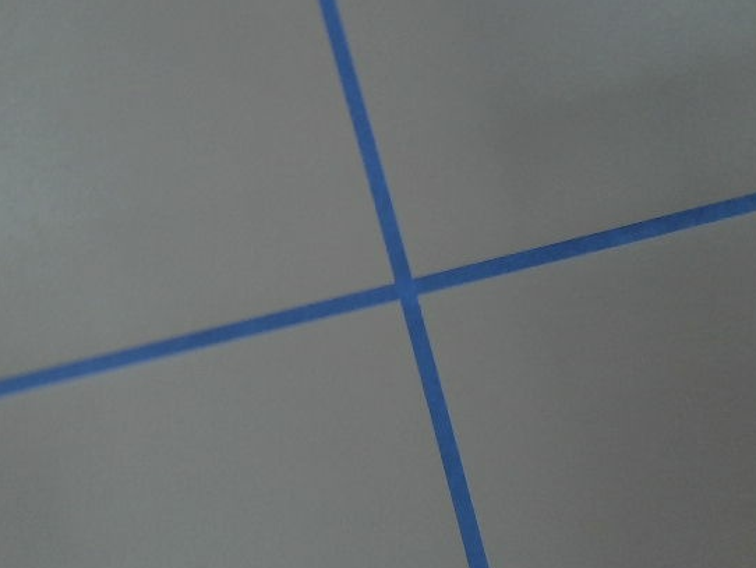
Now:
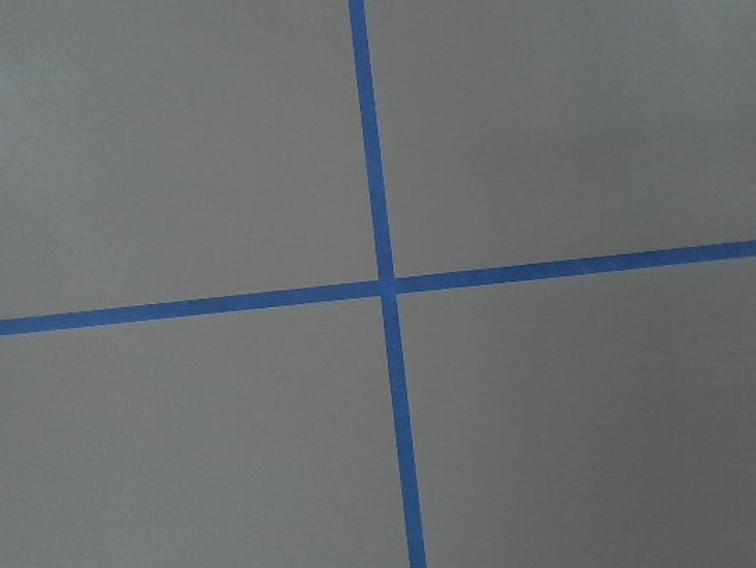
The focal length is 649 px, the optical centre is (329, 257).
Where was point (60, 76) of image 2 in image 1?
[22, 114]
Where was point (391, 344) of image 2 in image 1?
[419, 352]
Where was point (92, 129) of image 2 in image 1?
[62, 164]
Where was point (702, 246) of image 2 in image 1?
[747, 194]
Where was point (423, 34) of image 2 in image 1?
[404, 13]
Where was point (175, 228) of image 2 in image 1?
[164, 258]
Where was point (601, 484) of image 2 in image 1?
[682, 478]
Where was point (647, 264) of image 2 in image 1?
[690, 223]
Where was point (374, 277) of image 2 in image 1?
[390, 280]
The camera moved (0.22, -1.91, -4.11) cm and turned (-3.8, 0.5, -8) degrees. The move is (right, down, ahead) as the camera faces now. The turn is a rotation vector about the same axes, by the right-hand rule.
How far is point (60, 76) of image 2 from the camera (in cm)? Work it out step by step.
Match in image 1: (22, 114)
Lens distortion: small
Corrected for the turn = (22, 114) rotated by (3.8, -0.5, 8) degrees = (36, 24)
Parallax in y = 24 - 76 = -52 px
Pixels from centre = 24 - 257 = -233 px
Depth = (focal length * move down - pixels from centre * move ahead) / parallax = (649 * (-1.91) - (-233) * (-4.11)) / (-52) = (-1239.59 - 957.63) / (-52) = -2197.22 / (-52) = 42.3 cm
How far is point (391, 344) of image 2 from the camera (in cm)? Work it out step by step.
Match in image 1: (419, 352)
Lens distortion: small
Corrected for the turn = (419, 352) rotated by (3.8, -0.5, 8) degrees = (402, 320)
Parallax in y = 320 - 344 = -24 px
Pixels from centre = 320 - 257 = 63 px
Depth = (focal length * move down - pixels from centre * move ahead) / parallax = (649 * (-1.91) - 63 * (-4.11)) / (-24) = (-1239.59 - (-258.93)) / (-24) = -980.66 / (-24) = 40.9 cm
